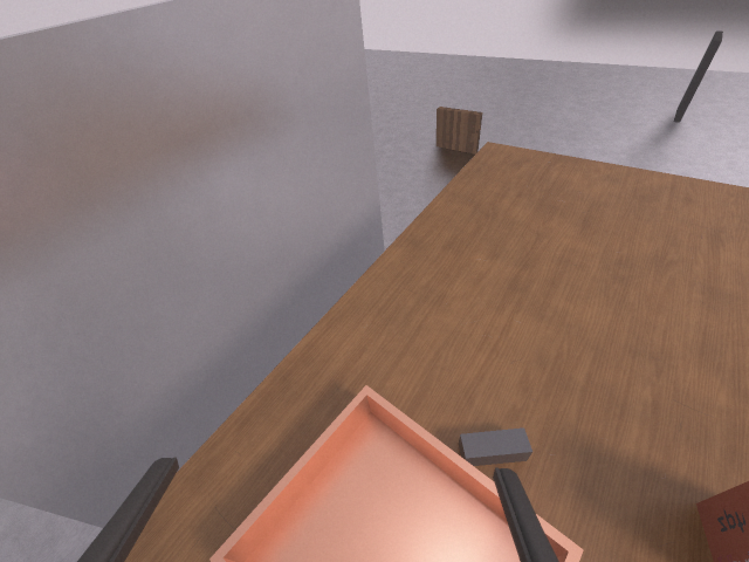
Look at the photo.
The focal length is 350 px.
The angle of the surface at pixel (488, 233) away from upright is 90 deg.
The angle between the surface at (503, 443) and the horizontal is 0 deg.
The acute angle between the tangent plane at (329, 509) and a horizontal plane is 0 deg.
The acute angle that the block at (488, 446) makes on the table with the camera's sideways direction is 4 deg.
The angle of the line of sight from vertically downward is 45 deg.
